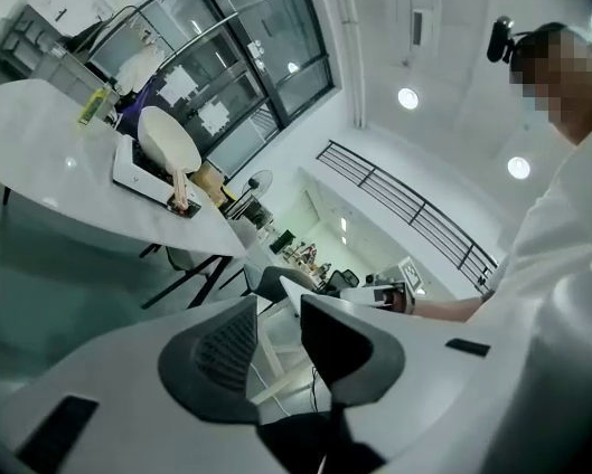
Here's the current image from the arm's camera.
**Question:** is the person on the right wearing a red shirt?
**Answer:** no, the person's shirt is white.

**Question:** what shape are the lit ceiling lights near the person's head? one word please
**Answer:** round

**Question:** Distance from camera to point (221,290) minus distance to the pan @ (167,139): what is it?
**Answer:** The distance from the camera to point (221,290) exceeds that to the pan @ (167,139) by 119 cm.

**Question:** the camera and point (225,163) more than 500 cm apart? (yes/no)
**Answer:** no

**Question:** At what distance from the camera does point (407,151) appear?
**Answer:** The estimated depth of point (407,151) from the camera is 361 cm.

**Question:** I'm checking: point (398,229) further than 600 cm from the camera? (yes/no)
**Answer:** no

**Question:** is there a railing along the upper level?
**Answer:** yes, a dark one

